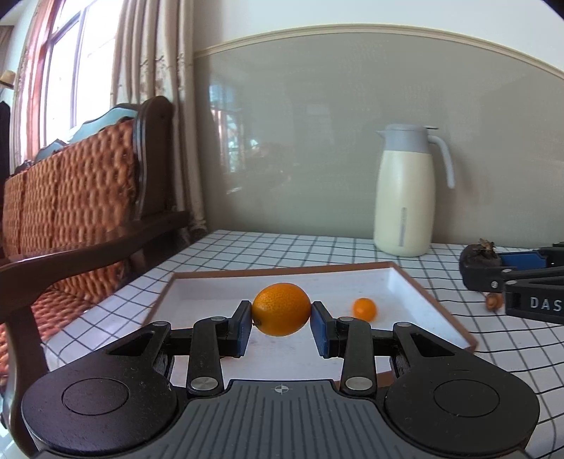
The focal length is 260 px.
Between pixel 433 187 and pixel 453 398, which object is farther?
pixel 433 187

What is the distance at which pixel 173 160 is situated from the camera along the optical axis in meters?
0.70

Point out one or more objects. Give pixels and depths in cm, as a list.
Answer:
- wooden sofa [78, 198]: 66.6 cm
- small orange fruit [365, 309]: 31.3 cm
- white tray [405, 286]: 34.6 cm
- mangosteen [478, 256]: 17.6 cm

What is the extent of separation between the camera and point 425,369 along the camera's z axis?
62 mm

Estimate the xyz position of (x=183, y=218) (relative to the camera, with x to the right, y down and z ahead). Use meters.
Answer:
(-0.281, -0.074, 0.718)

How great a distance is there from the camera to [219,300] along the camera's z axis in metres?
0.38

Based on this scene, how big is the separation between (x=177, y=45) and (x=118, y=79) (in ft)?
0.82

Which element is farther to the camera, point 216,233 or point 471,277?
point 216,233

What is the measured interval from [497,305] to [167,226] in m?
0.72

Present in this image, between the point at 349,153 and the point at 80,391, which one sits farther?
the point at 349,153

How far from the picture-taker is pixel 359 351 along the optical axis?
0.08 m

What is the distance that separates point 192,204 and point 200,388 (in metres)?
0.75

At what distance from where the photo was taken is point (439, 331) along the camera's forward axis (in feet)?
0.85

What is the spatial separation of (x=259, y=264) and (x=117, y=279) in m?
0.41

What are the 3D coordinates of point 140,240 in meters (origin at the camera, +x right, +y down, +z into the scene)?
(-0.320, -0.009, 0.536)

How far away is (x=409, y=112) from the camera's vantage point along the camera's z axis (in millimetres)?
549

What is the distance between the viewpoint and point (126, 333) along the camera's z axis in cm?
30.1

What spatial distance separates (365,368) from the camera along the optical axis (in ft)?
0.22
